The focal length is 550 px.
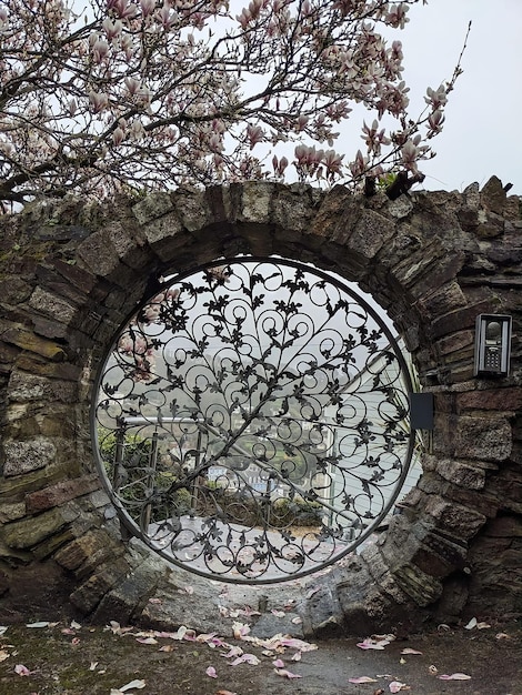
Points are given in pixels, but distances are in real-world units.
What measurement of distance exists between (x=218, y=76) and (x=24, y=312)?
5.98 ft

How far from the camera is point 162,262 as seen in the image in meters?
2.72

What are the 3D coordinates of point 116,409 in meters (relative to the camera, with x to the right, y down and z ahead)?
(-0.78, 0.33, 2.96)

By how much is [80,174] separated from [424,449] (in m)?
2.59

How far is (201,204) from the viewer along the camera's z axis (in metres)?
2.53

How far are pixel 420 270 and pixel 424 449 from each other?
890 millimetres

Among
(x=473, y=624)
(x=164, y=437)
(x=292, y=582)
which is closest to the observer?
(x=473, y=624)

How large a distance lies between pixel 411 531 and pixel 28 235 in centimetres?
228

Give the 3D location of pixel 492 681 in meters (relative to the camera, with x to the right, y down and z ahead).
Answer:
(0.82, 1.18, 1.95)

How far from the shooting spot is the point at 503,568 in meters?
2.38

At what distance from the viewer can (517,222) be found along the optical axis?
263 cm

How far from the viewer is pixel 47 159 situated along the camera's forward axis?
11.8ft

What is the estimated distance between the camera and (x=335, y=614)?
244 centimetres

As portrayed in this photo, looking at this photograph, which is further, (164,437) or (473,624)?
(164,437)

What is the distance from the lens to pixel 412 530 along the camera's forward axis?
246cm

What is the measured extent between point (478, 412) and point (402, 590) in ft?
2.72

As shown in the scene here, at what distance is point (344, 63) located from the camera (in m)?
2.79

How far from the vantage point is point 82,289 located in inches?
100

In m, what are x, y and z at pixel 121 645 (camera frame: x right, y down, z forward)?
(-0.57, 1.21, 2.24)

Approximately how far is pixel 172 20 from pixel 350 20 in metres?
0.93

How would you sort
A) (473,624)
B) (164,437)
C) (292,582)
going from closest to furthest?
(473,624), (164,437), (292,582)

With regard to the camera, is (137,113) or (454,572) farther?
(137,113)

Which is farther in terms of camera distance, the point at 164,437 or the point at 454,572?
the point at 164,437
